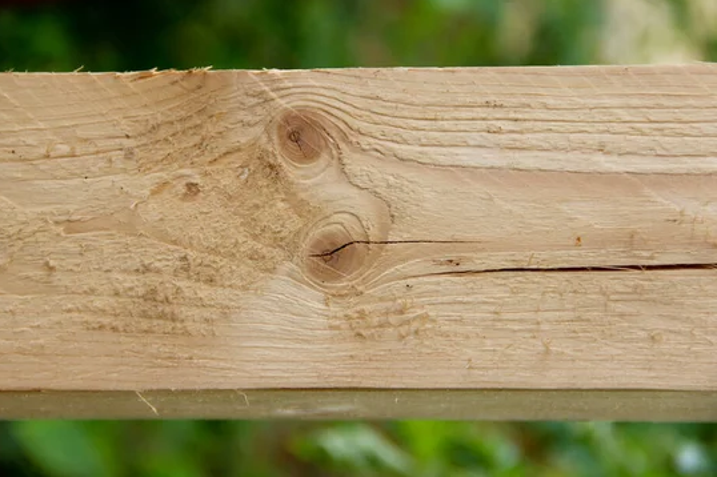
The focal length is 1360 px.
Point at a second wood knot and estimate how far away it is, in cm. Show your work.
Pixel: (337, 249)
Opposite edges: (320, 283), (355, 216)
Apparent size = sqrt((355 - 320)^2 + (283 - 216)^2) = 76 px
Actual size: about 2.1 cm
Depth = focal length * actual size / apparent size = 1360 * 2.1 / 76 = 37.6 cm
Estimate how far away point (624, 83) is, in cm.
38.3
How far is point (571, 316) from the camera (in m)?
0.381
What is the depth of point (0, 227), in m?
0.381
